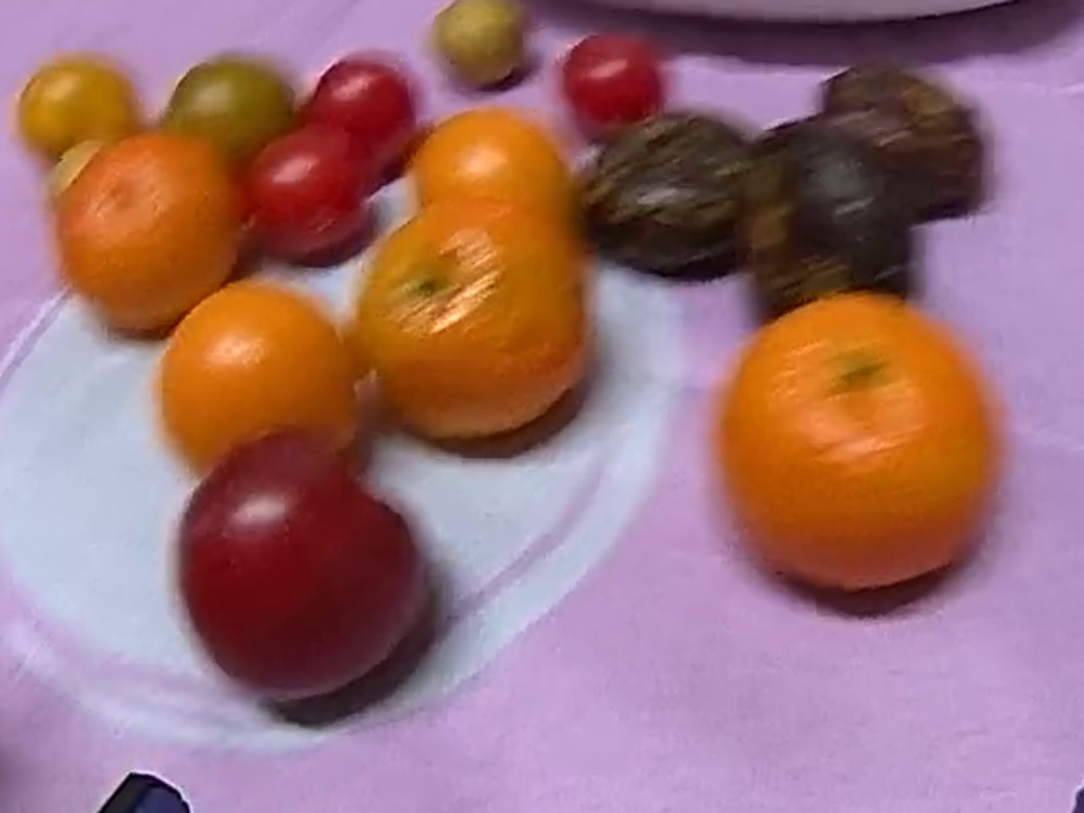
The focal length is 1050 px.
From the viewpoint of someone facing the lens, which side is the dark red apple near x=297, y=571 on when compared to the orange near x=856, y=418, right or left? Right
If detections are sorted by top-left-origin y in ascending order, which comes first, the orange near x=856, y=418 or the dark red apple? The orange
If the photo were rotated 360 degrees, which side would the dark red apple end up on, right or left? Left
